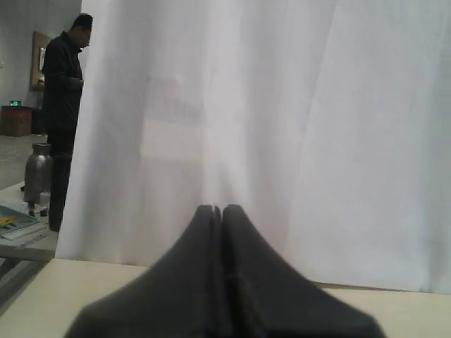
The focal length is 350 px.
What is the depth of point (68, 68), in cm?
205.4
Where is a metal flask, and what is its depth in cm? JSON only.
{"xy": [37, 170], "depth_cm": 88.2}
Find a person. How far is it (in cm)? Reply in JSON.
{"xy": [65, 105], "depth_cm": 210.7}
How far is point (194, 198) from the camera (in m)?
0.64
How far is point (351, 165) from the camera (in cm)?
65.9
